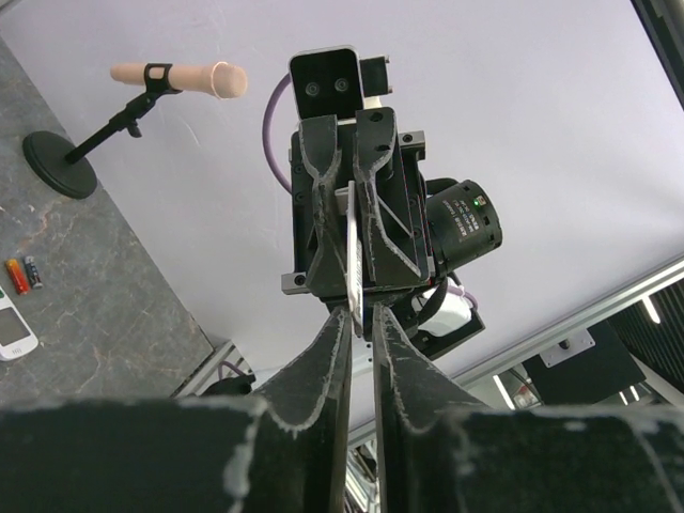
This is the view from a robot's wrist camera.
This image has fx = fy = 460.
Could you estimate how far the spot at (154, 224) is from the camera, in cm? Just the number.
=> 89.2
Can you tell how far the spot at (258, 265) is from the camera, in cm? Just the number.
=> 88.9
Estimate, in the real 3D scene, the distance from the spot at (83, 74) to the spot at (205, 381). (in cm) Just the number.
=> 59.4
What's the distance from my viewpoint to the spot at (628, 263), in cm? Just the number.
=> 82.0
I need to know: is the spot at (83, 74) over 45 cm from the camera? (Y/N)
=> Y.
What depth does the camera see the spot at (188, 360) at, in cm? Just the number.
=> 77.5
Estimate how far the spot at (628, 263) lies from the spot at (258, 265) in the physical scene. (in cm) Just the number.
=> 69.4
